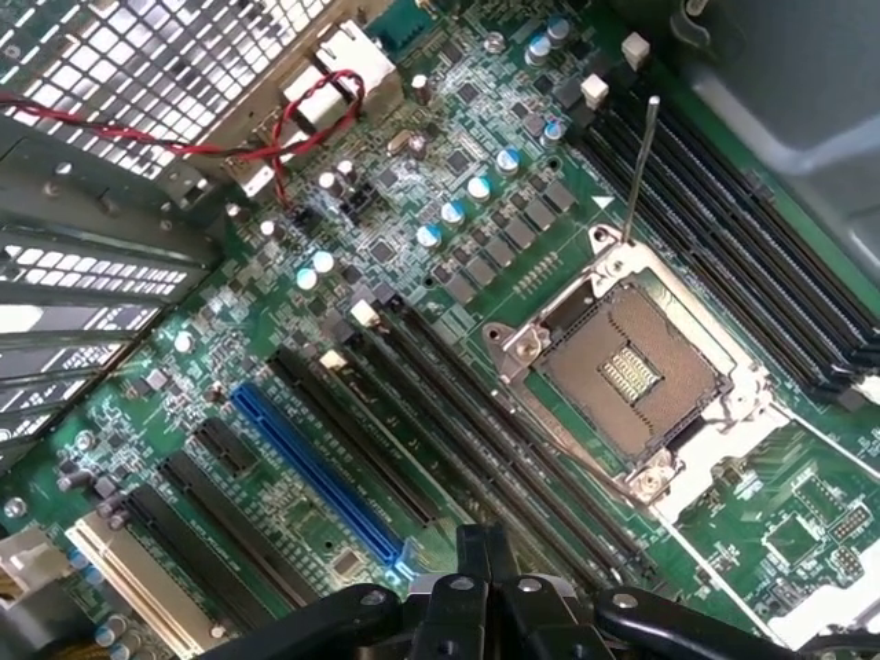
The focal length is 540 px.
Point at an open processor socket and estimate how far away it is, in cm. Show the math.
Location: (631, 370)
Endpoints: (558, 444), (708, 308)
Apparent size = sqrt((708 - 558)**2 + (444 - 308)**2) = 202 px
True size ~ 7.8 cm
Depth = focal length * true size / apparent size = 540 * 7.8 / 202 = 20.9 cm
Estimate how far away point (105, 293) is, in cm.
17.0
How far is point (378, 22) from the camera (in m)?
0.199
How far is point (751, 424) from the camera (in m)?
0.201
